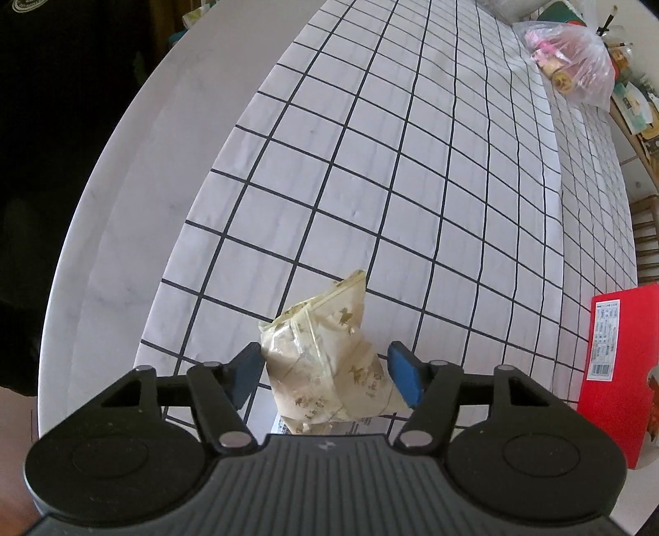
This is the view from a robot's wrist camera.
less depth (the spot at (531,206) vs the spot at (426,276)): the spot at (426,276)
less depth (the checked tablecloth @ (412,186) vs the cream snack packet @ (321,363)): the cream snack packet
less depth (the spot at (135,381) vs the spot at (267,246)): the spot at (135,381)
